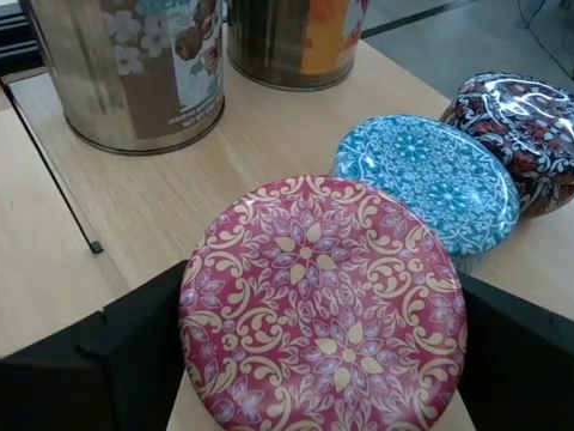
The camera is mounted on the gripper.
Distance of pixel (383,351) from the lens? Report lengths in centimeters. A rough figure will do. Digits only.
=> 8
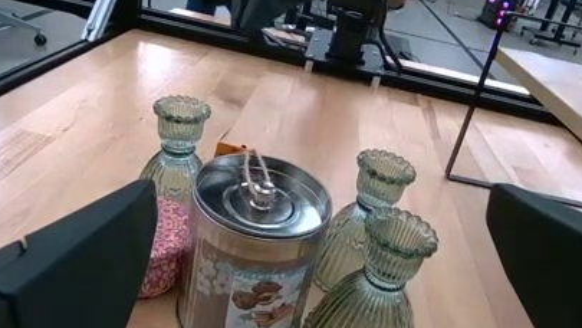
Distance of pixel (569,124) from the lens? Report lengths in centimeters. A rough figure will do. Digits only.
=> 30
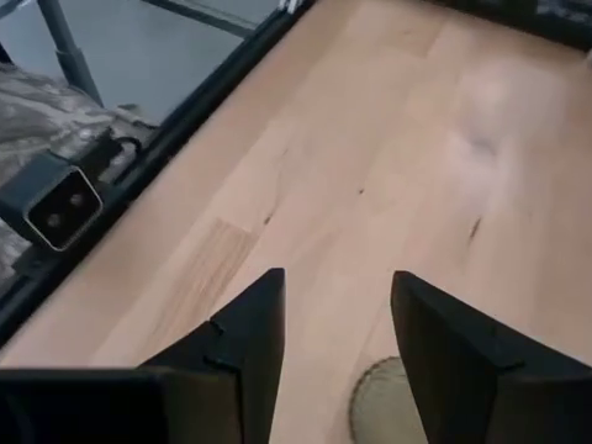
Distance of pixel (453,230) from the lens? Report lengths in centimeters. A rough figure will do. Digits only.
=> 29
